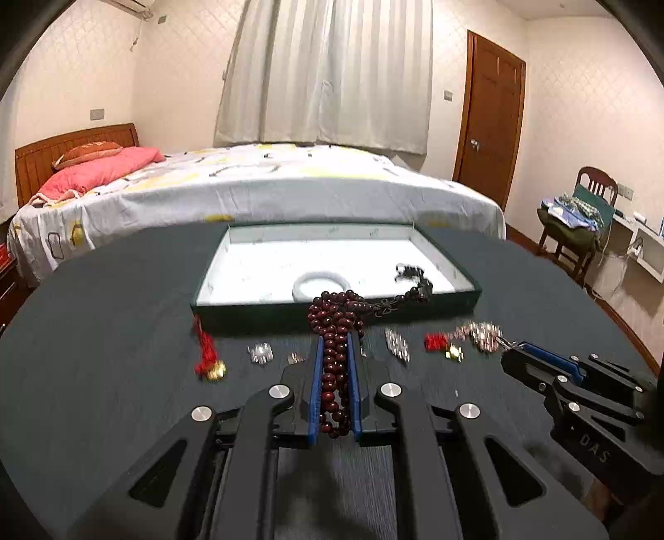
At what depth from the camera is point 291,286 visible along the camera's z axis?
1.018 ft

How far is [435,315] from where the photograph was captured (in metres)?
0.280

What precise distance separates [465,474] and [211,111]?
7.322 feet

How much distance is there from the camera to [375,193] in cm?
60.5

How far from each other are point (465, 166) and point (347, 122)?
1160 millimetres

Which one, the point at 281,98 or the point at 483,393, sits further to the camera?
the point at 281,98

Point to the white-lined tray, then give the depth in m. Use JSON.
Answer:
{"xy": [216, 270], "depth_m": 0.312}

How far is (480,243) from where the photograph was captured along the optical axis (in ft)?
1.767

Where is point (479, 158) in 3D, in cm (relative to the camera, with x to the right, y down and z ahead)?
(134.9, -112.6, 191.5)

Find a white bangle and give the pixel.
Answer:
(320,281)

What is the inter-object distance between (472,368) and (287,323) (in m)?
0.191

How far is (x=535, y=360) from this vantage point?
114 mm

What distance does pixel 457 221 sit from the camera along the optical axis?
66.1 cm

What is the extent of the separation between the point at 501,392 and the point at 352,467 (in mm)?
159

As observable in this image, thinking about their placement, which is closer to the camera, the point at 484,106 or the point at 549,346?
the point at 549,346

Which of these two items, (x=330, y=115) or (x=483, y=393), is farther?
(x=330, y=115)

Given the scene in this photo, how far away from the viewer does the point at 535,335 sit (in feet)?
0.846

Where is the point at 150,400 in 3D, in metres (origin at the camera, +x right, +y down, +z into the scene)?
(-0.157, 0.103, 0.155)

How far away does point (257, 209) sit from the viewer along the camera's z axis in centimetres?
57.7
